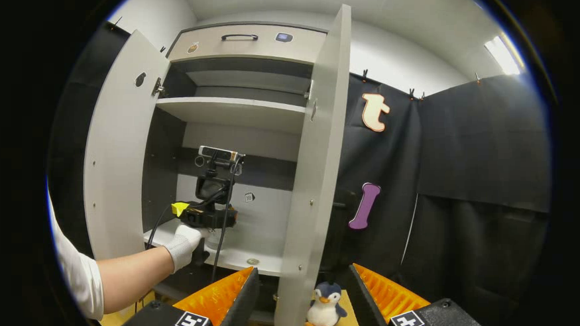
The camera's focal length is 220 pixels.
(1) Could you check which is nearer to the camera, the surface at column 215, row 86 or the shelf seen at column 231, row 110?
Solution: shelf seen at column 231, row 110
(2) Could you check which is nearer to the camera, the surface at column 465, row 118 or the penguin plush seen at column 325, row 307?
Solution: penguin plush seen at column 325, row 307
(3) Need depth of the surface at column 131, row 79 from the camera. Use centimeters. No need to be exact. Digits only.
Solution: 38
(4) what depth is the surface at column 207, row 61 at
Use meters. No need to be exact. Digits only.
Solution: 0.51
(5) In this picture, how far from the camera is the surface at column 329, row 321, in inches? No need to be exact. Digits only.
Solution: 22
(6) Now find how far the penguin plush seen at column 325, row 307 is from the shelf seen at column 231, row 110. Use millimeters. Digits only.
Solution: 738
